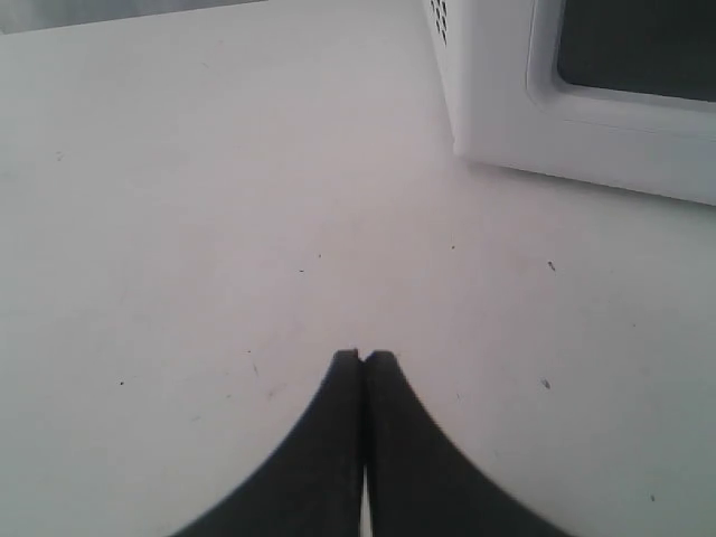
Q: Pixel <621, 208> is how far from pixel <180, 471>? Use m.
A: 0.279
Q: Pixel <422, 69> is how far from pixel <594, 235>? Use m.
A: 0.256
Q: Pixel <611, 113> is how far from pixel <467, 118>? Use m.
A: 0.080
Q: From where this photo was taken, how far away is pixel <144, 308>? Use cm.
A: 31.6
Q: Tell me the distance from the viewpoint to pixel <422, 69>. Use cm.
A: 50.8
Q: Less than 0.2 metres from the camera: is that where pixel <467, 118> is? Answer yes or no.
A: No
